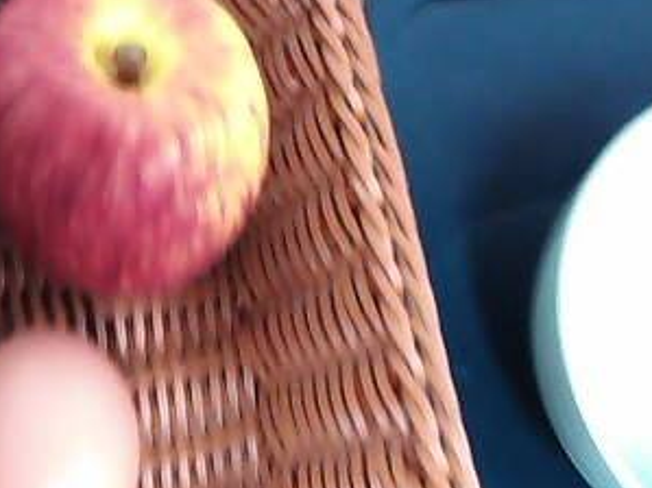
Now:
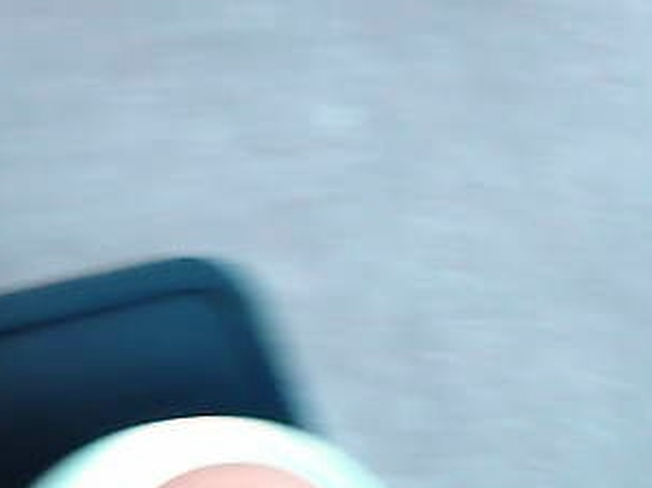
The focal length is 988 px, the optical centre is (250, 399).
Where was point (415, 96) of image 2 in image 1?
out of view
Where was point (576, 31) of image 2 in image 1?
out of view
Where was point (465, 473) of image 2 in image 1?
out of view
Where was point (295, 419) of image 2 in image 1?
out of view
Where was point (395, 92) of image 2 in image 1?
out of view
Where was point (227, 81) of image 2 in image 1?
out of view
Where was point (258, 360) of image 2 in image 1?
out of view
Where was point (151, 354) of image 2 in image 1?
out of view
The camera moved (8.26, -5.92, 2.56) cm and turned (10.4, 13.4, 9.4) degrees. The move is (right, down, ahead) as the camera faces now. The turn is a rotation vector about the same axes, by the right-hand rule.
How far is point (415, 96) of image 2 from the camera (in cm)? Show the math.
In image 1: out of view, so can't triangulate
Estimated depth ≈ 47.3 cm
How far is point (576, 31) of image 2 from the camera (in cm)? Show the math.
In image 1: out of view, so can't triangulate
Estimated depth ≈ 54.1 cm
